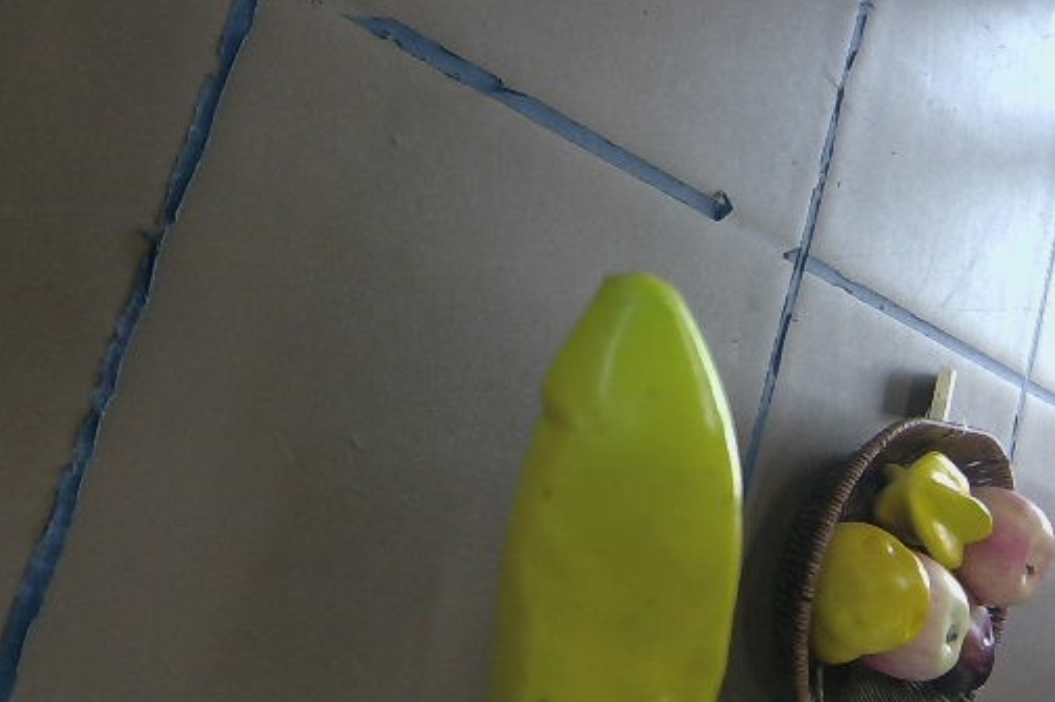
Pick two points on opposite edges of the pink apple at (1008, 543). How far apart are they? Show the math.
Actual size ≈ 8.0 cm
Edges: (999, 604), (1017, 493)
Apparent size = √((1017 − 999)² + (604 − 493)²) = 112 px
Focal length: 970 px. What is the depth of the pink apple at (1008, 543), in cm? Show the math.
Distance from the camera = focal length × actual size / apparent size = 970 × 8.0 / 112 = 69.3 cm
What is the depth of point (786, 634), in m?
0.585
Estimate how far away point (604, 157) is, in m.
0.488
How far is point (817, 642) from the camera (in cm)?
58.0
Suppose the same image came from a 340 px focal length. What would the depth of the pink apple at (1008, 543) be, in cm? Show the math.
Distance from the camera = focal length × actual size / apparent size = 340 × 8.0 / 112 = 24.3 cm
